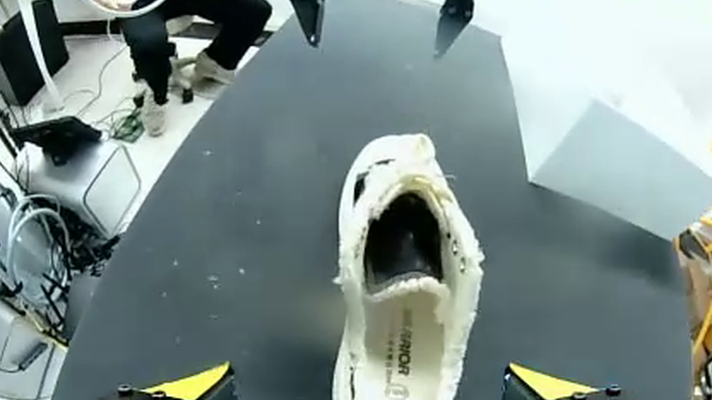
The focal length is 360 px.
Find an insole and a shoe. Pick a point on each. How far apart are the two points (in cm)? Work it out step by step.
Insole: pixel (403, 341), depth ≈ 23.0 cm
Shoe: pixel (411, 255), depth ≈ 23.0 cm
Offset in the image plane ≈ 5.6 cm
Depth offset = 23.0 - 23.0 = 0.0 cm
Total distance = √(offset in the image plane² + depth offset²) = √(5.6² + 0.0²) = 5.6 cm
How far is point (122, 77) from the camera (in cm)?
133.4
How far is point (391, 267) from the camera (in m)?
0.225
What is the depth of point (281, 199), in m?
0.317
